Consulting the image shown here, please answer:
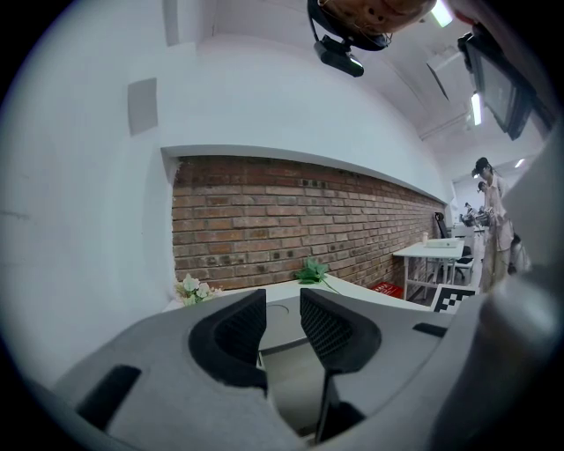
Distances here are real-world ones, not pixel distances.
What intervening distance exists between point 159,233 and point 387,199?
1680 mm

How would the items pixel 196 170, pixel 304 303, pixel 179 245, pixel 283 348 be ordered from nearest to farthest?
pixel 304 303 < pixel 283 348 < pixel 179 245 < pixel 196 170

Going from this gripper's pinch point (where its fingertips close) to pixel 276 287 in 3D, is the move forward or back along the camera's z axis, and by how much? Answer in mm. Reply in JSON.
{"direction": "forward", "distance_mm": 491}

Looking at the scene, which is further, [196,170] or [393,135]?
[393,135]

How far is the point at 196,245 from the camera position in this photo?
21.78 inches

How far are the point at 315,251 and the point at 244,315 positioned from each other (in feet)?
2.343

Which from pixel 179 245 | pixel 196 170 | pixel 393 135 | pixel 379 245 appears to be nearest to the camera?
pixel 179 245

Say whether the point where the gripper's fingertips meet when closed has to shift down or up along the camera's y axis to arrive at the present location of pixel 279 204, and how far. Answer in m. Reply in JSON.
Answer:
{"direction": "up", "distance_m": 0.161}

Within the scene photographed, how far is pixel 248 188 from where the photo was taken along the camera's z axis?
66.8cm

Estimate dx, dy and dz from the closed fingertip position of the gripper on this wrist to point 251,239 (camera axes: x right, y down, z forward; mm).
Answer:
(-157, 19, 533)

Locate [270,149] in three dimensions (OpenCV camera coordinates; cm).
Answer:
(-5.6, -35.9, 58.1)

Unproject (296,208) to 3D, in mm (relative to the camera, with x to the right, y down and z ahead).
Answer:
(83, -93, 744)

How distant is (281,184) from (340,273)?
0.671m

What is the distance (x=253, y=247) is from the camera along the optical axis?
641mm

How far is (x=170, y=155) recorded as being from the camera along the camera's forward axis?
0.479 metres

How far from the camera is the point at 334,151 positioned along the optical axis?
699mm

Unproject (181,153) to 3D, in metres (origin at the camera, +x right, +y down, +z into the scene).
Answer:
(-0.473, -0.334, 0.492)

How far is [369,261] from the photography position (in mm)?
902

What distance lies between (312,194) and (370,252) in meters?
0.658

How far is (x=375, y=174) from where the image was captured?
2.977 feet

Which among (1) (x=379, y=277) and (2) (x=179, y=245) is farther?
(1) (x=379, y=277)

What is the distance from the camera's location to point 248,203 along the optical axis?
658 mm

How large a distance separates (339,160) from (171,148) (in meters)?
0.874

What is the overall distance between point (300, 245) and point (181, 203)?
645 mm

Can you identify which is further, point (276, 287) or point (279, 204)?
point (279, 204)

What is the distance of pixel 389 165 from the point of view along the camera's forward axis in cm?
93.3

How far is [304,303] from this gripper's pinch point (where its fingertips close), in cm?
1.9
